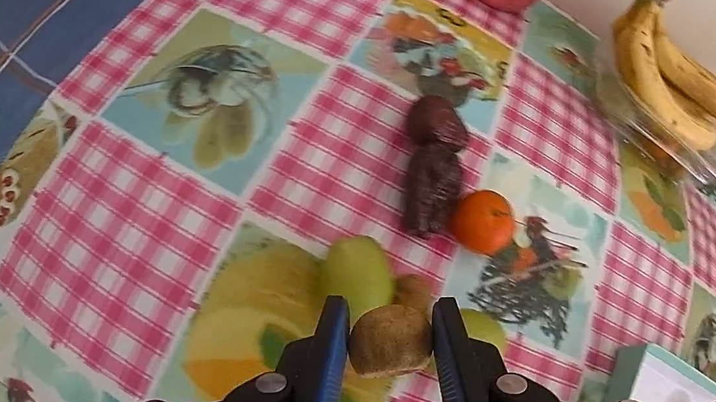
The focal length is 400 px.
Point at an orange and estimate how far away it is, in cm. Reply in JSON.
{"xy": [482, 224], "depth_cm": 22.6}
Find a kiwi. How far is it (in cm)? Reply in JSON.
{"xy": [391, 339], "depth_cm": 11.2}
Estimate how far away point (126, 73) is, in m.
0.222
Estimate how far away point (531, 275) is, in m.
0.256
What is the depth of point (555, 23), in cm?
38.9
